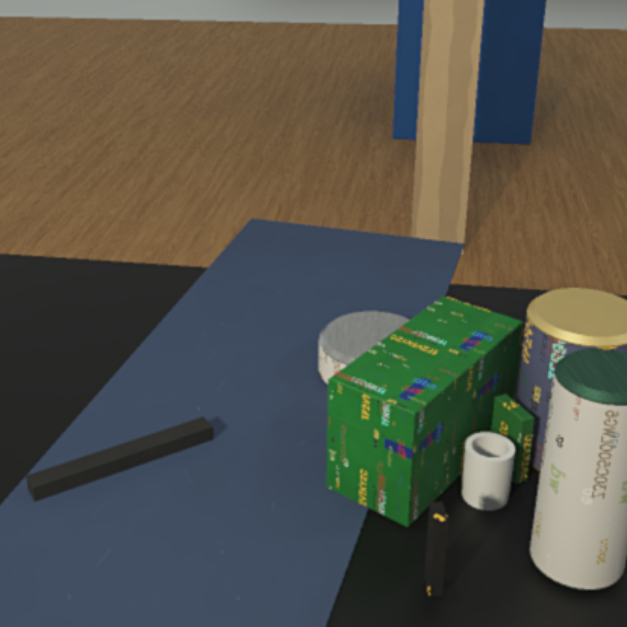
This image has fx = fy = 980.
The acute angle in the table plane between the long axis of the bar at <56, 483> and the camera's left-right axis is 33°.
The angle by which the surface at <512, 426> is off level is 90°.
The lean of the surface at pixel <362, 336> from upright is 90°.
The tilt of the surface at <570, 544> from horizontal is 90°.
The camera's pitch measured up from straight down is 61°.
